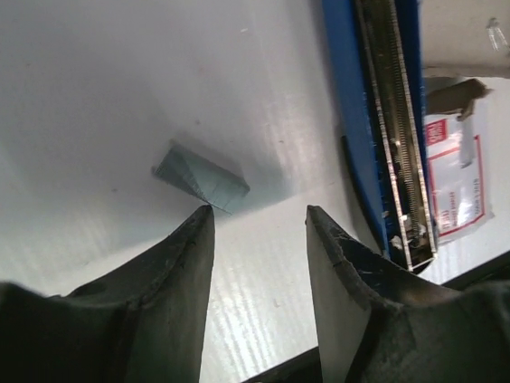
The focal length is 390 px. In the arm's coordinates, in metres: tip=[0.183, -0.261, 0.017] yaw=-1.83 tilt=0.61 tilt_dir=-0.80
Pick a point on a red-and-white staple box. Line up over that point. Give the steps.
Red-and-white staple box: at (455, 175)
Going straight down, the gripper lands at: (251, 203)
Offset right in the image ≈ 0.085 m
Offset up in the image ≈ 0.008 m
Image right, in the arm's axes = (cos(yaw), sin(yaw)) = (cos(-1.83), sin(-1.83)) = (-0.256, -0.967)
Image up, in the arm's axes = (-sin(yaw), cos(yaw)) = (0.967, -0.256)
Move = offset right × image right + offset up × image up = 0.085 × (-0.256, -0.967) + 0.008 × (0.967, -0.256) = (-0.014, -0.084) m
New position = tip + move = (0.183, -0.261) + (-0.014, -0.084) = (0.169, -0.345) m
Length of the move = √((-0.014)² + (-0.084)²) = 0.085 m
Already lined up (within 0.02 m)? 0.085 ≥ 0.02, so no
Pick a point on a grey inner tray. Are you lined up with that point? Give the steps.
Grey inner tray: at (486, 17)
Going straight down, the gripper lands at: (251, 203)
Offset right in the image ≈ 0.103 m
Offset up in the image ≈ 0.071 m
Image right, in the arm's axes = (cos(yaw), sin(yaw)) = (cos(-1.83), sin(-1.83)) = (-0.256, -0.967)
Image up, in the arm's axes = (-sin(yaw), cos(yaw)) = (0.967, -0.256)
Move = offset right × image right + offset up × image up = 0.103 × (-0.256, -0.967) + 0.071 × (0.967, -0.256) = (0.042, -0.118) m
New position = tip + move = (0.183, -0.261) + (0.042, -0.118) = (0.225, -0.379) m
Length of the move = √(0.042² + (-0.118)²) = 0.125 m
Lined up (within 0.02 m)? 0.125 ≥ 0.02, so no
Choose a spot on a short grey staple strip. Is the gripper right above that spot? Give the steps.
Short grey staple strip: at (202, 177)
Going straight down, the gripper lands at: (251, 203)
Offset right in the image ≈ -0.019 m
Offset up in the image ≈ 0.015 m
Image right, in the arm's axes = (cos(yaw), sin(yaw)) = (cos(-1.83), sin(-1.83)) = (-0.256, -0.967)
Image up, in the arm's axes = (-sin(yaw), cos(yaw)) = (0.967, -0.256)
Move = offset right × image right + offset up × image up = -0.019 × (-0.256, -0.967) + 0.015 × (0.967, -0.256) = (0.019, 0.015) m
New position = tip + move = (0.183, -0.261) + (0.019, 0.015) = (0.202, -0.246) m
Length of the move = √(0.019² + 0.015²) = 0.024 m
Lined up (within 0.02 m)? 0.024 ≥ 0.02, so no
